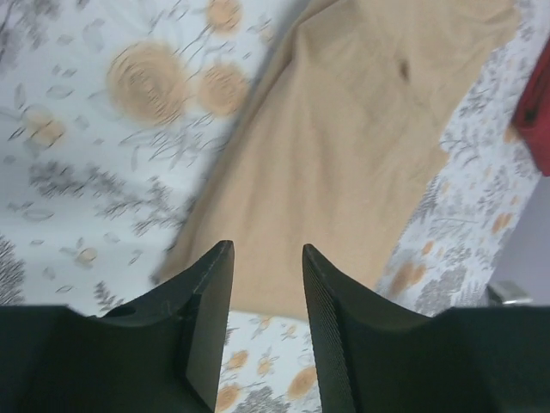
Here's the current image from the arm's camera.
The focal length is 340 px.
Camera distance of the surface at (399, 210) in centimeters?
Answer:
Depth: 33.5 centimeters.
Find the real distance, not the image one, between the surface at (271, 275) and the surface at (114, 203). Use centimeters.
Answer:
About 12.7 centimeters.
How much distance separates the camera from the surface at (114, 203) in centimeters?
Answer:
It's roughly 17.5 centimeters from the lens.
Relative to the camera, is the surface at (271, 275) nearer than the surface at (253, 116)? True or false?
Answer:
false
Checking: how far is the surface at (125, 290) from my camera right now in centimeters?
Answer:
Estimated at 19.6 centimeters.
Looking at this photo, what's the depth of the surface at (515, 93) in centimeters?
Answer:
Roughly 42.9 centimeters from the viewpoint.
